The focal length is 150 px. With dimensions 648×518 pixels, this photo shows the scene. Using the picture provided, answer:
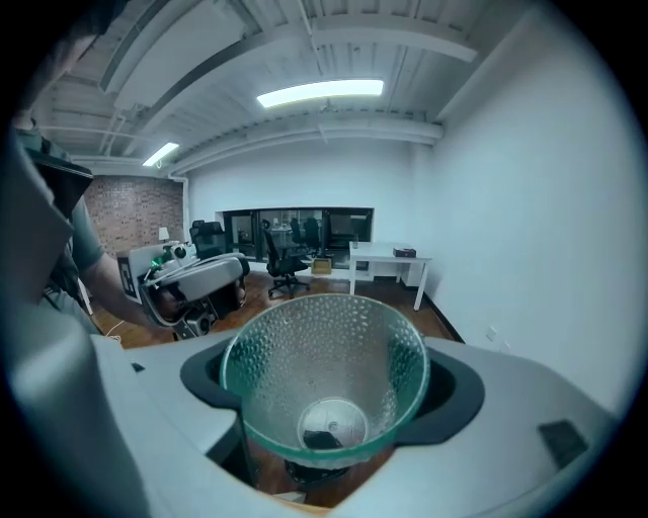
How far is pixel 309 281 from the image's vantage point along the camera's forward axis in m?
2.850

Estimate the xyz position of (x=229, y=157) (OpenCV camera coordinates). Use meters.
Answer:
(-2.173, -2.296, 2.867)

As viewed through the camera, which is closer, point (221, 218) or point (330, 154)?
point (330, 154)

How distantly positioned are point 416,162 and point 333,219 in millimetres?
1858

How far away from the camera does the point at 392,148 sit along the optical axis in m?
2.210

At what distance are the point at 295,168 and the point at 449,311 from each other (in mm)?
3334

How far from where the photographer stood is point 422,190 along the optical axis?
2020 mm

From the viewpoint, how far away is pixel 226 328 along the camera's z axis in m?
1.559

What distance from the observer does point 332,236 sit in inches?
129.70

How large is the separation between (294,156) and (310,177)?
1.803 feet

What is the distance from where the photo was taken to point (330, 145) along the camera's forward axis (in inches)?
95.57

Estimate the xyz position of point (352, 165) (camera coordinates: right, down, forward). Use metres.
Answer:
(0.520, -1.612, 2.465)

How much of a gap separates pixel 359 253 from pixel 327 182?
5.175ft

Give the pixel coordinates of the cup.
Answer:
(324, 373)

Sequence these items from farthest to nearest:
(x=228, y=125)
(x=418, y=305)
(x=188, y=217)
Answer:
(x=188, y=217) → (x=228, y=125) → (x=418, y=305)

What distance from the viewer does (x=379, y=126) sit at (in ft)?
5.016

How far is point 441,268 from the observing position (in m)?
1.712
